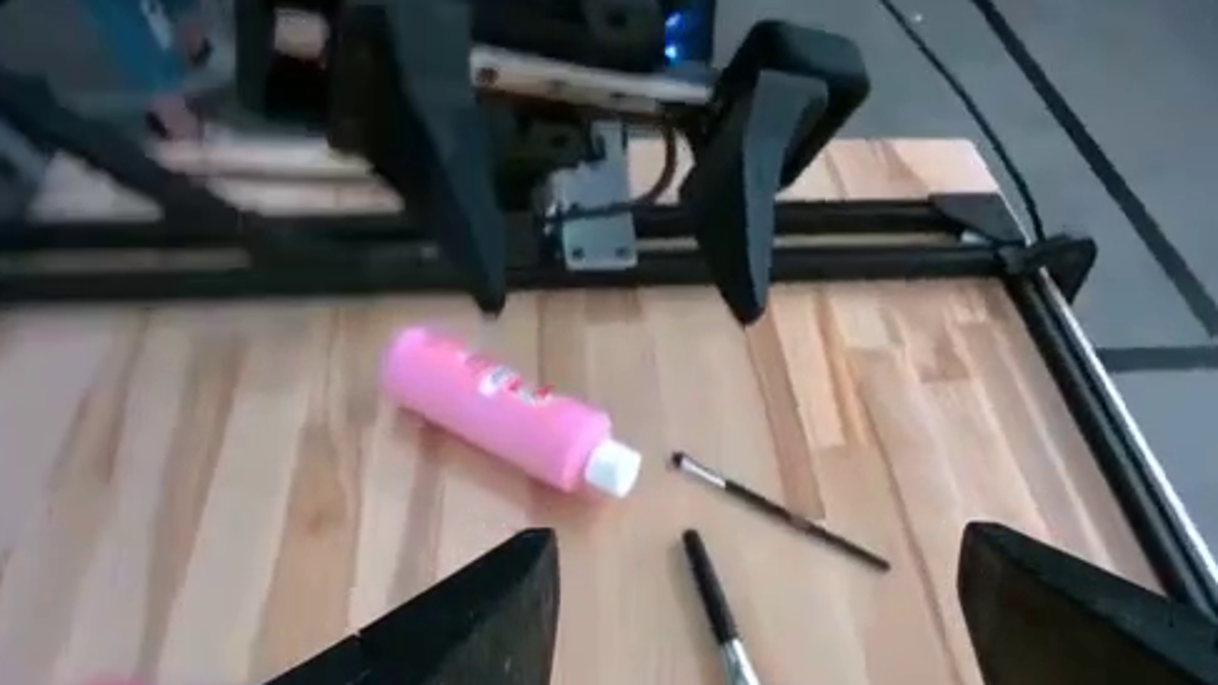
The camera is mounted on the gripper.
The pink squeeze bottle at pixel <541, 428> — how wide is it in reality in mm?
45

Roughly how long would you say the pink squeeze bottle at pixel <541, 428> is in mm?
163

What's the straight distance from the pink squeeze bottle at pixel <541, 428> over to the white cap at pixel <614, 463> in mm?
44

